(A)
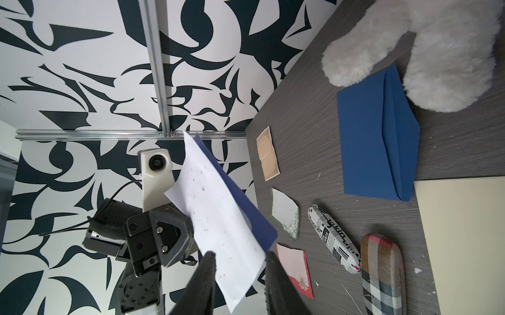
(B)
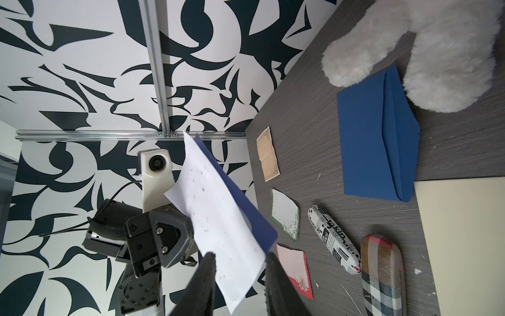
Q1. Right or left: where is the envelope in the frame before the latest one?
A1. right

